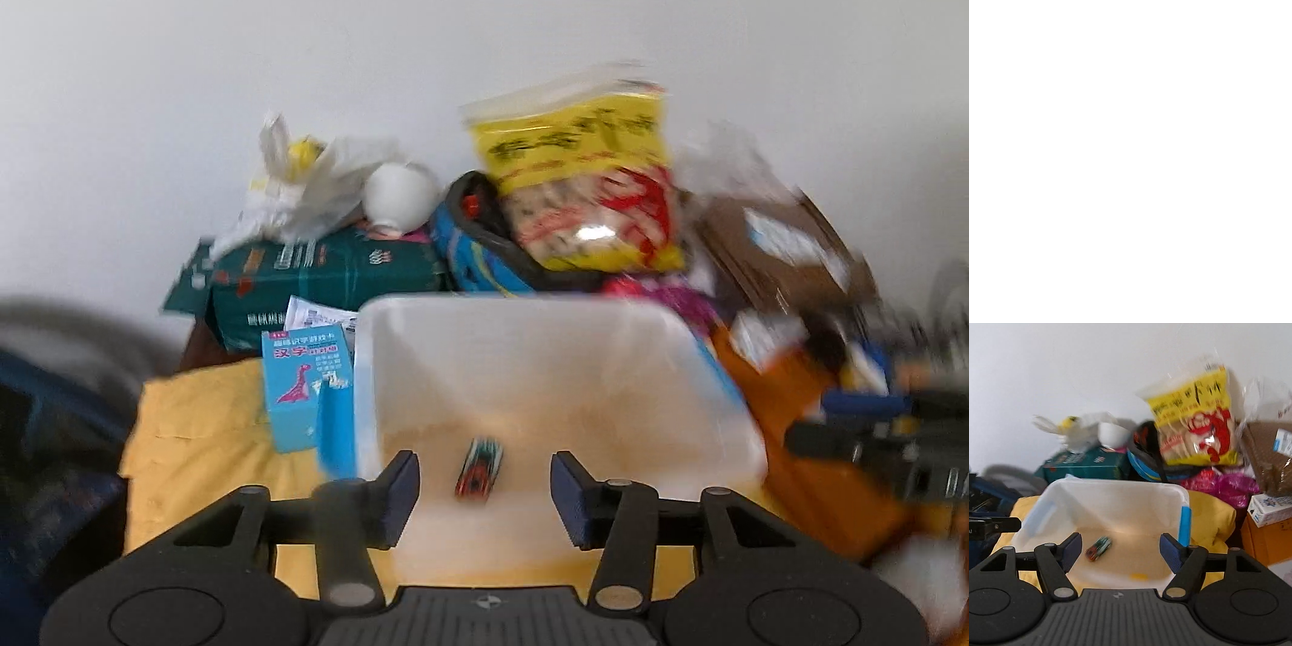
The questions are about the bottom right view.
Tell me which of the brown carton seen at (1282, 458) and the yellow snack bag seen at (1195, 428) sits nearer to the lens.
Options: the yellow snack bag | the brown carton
the brown carton
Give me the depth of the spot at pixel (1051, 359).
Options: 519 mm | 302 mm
519 mm
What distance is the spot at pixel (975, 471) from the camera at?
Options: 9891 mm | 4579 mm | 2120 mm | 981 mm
981 mm
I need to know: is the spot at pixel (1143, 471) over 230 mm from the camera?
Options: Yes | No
Yes
